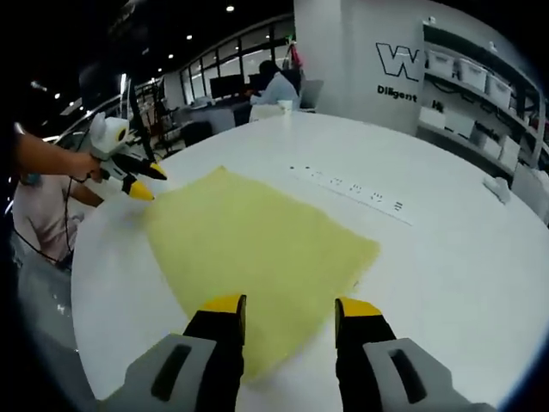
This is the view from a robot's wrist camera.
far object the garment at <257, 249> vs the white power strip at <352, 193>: The white power strip.
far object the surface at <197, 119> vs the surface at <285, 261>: The surface at <197, 119>.
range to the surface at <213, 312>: 8.2 centimeters.
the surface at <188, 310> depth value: 16.4 centimeters.
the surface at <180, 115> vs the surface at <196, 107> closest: The surface at <196, 107>.
